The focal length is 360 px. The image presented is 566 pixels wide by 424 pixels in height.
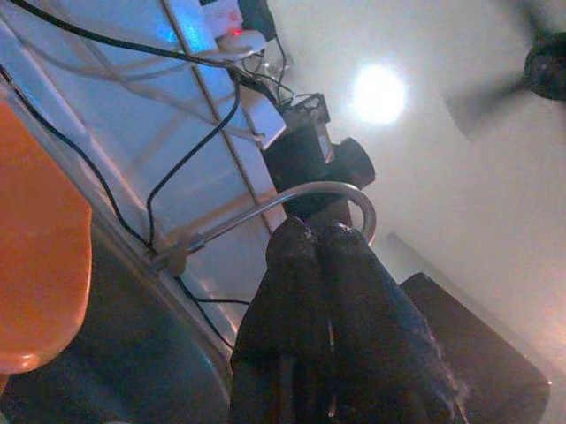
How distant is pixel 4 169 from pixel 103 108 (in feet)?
0.88

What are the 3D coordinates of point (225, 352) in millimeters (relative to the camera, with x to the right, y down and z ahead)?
(-124, 281, 733)

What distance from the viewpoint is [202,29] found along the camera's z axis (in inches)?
17.11

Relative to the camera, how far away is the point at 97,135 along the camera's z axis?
0.47 m

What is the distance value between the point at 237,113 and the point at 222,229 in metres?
0.17

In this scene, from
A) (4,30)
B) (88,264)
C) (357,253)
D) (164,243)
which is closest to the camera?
(357,253)

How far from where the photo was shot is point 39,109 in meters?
0.42

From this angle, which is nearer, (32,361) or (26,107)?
(32,361)

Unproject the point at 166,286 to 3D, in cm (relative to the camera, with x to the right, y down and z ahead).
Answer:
(-19.7, 11.9, 59.1)

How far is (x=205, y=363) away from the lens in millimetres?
619

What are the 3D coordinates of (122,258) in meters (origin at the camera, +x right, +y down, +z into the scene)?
(-0.220, 0.059, 0.481)

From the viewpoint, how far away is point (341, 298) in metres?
0.07

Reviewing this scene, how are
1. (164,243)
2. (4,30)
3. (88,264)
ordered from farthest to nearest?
(164,243), (4,30), (88,264)

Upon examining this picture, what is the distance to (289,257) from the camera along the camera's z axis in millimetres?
75

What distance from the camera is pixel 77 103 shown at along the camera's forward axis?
443 millimetres

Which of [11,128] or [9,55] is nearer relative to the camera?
[11,128]

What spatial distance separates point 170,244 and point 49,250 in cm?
36.6

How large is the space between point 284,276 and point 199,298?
2.222 ft

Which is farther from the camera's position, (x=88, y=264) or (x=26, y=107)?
(x=26, y=107)

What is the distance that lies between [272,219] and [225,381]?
30.1 centimetres

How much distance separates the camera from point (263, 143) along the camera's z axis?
1.617 feet

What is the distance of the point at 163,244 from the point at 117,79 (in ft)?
0.81

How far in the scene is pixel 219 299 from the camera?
74.0 centimetres
